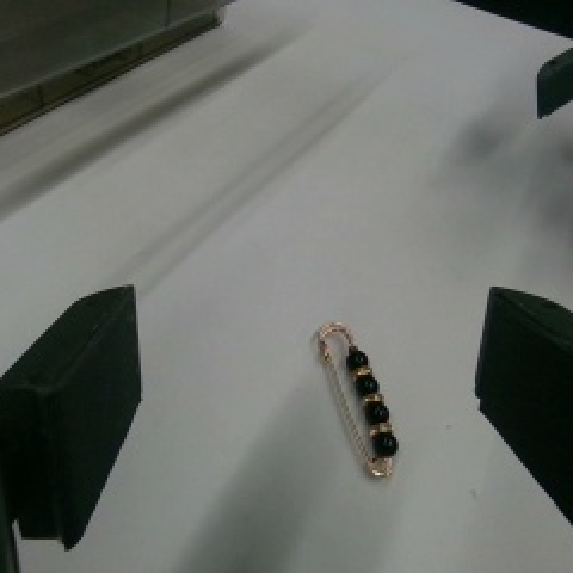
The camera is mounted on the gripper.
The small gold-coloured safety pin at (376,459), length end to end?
54 mm
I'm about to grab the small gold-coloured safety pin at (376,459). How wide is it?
14 mm
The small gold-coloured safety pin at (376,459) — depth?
156 mm
